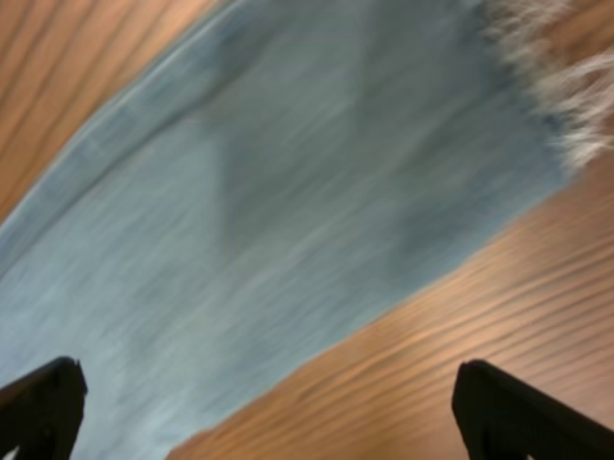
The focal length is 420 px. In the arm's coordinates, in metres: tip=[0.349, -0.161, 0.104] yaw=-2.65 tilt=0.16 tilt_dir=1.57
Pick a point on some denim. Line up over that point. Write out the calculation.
Denim: pixel (321, 151)
Where the gripper would land: (288, 174)
Gap right in the image: about 0.014 m
Gap up in the image: about 0.012 m
Image right, in the arm's axes = (cos(yaw), sin(yaw)) = (cos(-2.65), sin(-2.65)) = (-0.882, -0.472)
Image up, in the arm's axes = (-sin(yaw), cos(yaw)) = (0.472, -0.882)
Move = gap right * image right + gap up * image up = 0.014 * (-0.882, -0.472) + 0.012 * (0.472, -0.882) = (-0.007, -0.017) m
Target = tip + move = (0.349, -0.161) + (-0.007, -0.017) = (0.342, -0.178) m
Length of the move = sqrt((-0.007)^2 + (-0.017)^2) = 0.018 m
Lined up to begin with (within 0.02 m)? 0.018 < 0.02, so yes
